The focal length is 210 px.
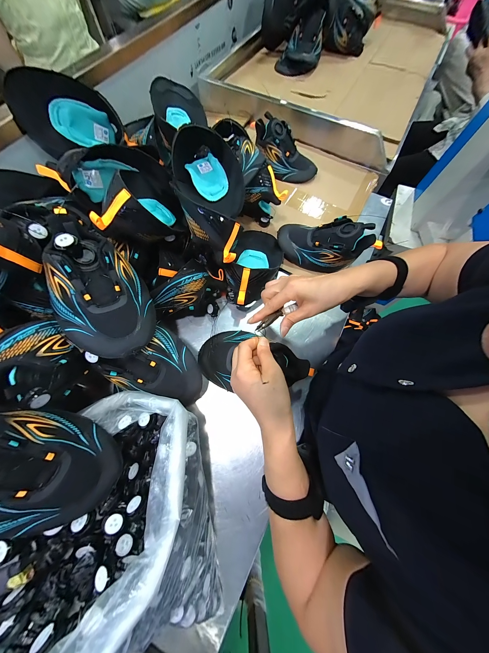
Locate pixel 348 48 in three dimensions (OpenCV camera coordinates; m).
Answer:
(0.425, -1.132, 0.844)

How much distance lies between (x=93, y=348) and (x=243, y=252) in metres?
0.34

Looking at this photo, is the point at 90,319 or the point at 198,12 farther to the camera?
the point at 198,12

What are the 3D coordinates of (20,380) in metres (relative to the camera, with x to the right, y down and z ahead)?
(-0.274, 0.066, 0.254)

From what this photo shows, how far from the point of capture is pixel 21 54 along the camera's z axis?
0.91m

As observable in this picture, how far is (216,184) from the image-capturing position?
1.400 feet

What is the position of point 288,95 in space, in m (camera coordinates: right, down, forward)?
(0.156, -0.817, 0.732)

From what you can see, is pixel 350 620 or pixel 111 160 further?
pixel 111 160

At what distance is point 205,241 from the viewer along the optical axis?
365 millimetres

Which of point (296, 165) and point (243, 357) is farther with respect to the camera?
point (296, 165)

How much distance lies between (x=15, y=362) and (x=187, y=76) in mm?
926

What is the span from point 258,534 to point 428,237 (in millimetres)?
914

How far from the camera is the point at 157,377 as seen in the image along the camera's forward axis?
0.34 metres

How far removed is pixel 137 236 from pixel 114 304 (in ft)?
0.41

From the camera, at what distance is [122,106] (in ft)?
1.73

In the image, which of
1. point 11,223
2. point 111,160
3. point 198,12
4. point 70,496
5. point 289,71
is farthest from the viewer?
point 289,71

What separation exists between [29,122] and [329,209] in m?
0.66

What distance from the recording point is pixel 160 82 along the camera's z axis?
0.48m

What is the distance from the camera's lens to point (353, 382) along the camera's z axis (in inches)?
9.07

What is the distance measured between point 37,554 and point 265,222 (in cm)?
65.2

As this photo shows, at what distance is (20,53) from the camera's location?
35.49 inches

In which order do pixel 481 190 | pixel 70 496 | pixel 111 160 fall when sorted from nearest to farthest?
1. pixel 70 496
2. pixel 111 160
3. pixel 481 190

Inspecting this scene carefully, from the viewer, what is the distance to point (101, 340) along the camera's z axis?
28.8 centimetres
